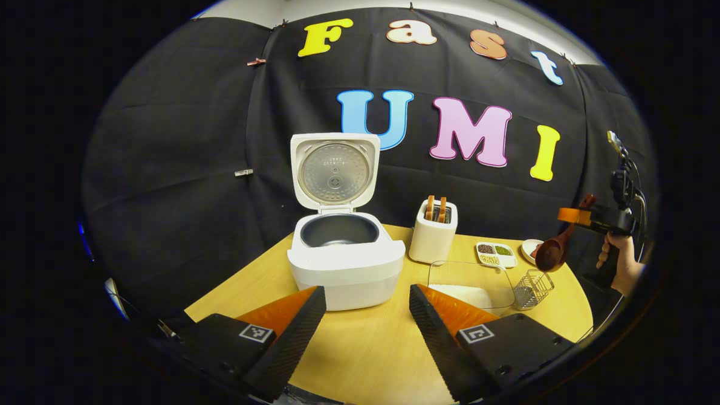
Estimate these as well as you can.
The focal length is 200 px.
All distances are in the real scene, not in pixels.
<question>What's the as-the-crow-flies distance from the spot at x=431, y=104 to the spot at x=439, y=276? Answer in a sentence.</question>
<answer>I get 0.714 m.</answer>
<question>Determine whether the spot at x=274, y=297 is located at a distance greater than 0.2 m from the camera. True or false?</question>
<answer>true</answer>
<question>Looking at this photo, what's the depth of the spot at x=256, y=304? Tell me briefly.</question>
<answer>0.363 m.</answer>
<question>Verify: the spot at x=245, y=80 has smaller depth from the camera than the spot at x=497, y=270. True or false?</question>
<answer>false</answer>
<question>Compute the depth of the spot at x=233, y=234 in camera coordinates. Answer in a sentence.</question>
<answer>It's about 0.848 m away.</answer>
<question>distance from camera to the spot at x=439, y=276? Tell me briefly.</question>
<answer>Close to 0.487 m.</answer>
